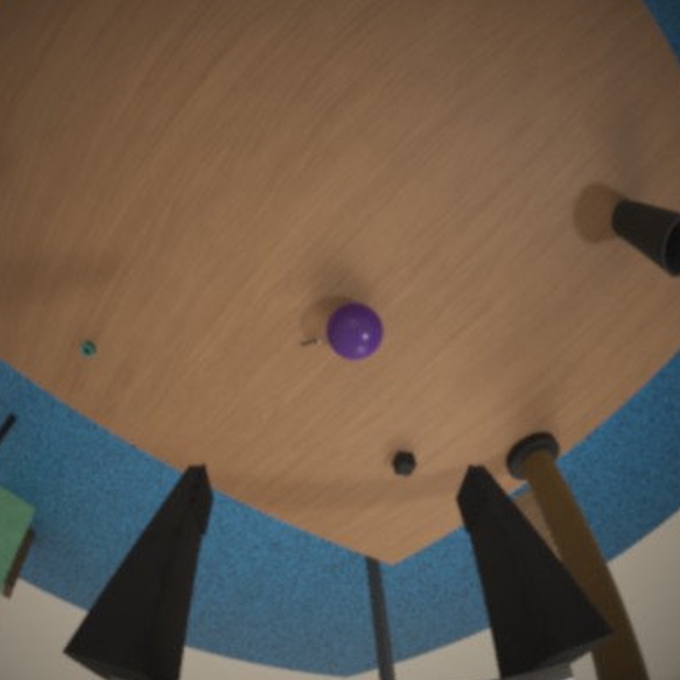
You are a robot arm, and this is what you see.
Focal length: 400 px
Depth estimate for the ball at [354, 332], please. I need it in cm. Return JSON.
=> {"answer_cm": 36.2}
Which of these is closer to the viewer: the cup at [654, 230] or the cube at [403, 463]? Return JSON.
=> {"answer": "cup"}
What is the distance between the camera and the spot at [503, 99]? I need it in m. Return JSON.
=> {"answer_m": 0.309}
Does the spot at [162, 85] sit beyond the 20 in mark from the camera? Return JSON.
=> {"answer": false}
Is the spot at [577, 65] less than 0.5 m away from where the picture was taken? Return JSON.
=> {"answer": true}
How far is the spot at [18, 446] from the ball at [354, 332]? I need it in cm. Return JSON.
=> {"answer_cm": 227.9}
